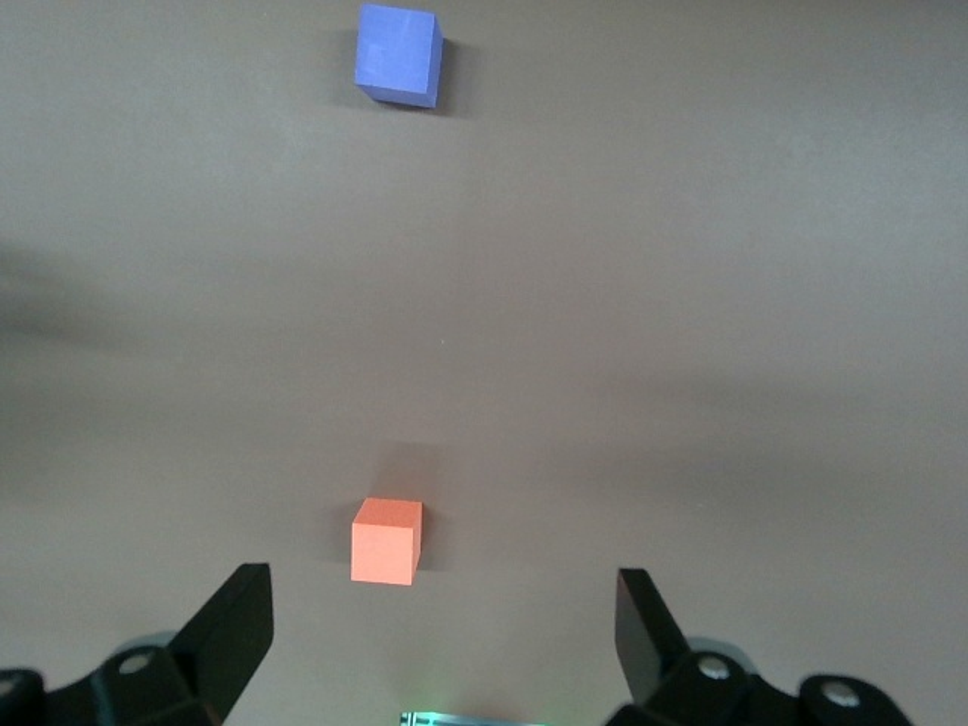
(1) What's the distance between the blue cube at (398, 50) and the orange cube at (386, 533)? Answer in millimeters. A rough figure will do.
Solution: 429 mm.
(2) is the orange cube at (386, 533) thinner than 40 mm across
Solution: No.
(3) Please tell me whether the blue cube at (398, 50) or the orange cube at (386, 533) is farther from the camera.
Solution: The orange cube.
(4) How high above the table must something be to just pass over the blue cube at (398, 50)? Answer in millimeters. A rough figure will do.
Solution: 62 mm.
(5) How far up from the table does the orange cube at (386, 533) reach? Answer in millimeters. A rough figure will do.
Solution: 57 mm.
